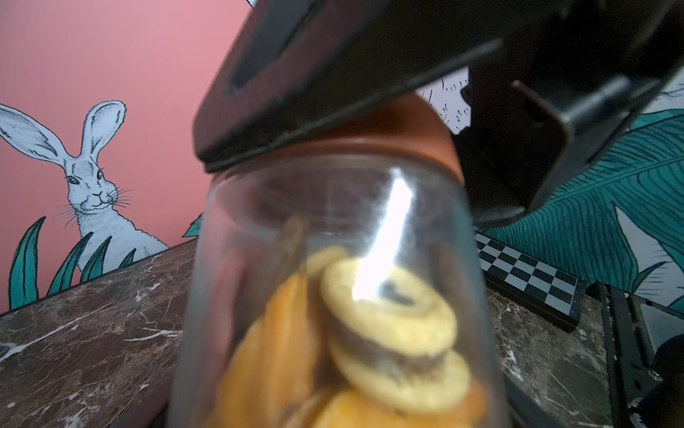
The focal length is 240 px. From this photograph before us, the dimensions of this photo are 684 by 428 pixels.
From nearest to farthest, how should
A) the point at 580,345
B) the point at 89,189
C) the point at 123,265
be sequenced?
the point at 580,345 < the point at 89,189 < the point at 123,265

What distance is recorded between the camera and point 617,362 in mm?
364

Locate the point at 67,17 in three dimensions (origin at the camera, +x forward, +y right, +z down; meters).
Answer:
(0.362, -0.407, -0.270)

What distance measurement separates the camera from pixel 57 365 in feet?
1.044

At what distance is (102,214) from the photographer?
1.501 feet

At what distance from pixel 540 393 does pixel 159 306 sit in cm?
58.5

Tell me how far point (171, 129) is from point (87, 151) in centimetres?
13.7

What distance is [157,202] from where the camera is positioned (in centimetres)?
52.0

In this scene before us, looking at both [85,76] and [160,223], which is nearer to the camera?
[85,76]

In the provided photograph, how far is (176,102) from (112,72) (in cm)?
10.0

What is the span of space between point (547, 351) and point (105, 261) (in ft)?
2.652

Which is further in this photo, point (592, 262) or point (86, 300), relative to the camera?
point (592, 262)

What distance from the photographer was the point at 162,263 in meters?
0.490

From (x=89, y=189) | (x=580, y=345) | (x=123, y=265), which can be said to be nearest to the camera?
(x=580, y=345)

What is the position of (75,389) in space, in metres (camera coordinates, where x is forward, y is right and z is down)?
(0.297, -0.322, 0.212)

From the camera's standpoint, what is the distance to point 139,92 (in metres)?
0.447

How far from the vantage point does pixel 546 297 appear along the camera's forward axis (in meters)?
0.431

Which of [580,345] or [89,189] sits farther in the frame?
[89,189]

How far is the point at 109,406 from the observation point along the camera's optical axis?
284 mm

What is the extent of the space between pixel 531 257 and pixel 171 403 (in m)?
0.662

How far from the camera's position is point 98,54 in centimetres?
39.6

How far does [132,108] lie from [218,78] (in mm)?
524

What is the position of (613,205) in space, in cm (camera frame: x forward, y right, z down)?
(46.7, 54.3, -0.3)
